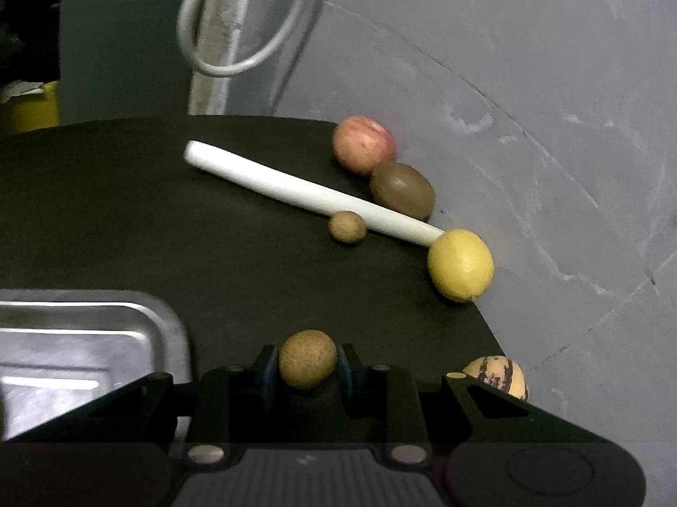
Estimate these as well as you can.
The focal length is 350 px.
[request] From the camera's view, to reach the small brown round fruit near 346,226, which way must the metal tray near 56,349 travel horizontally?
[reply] right
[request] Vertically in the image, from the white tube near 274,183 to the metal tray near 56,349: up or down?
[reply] down
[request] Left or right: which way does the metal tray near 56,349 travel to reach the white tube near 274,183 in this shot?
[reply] right
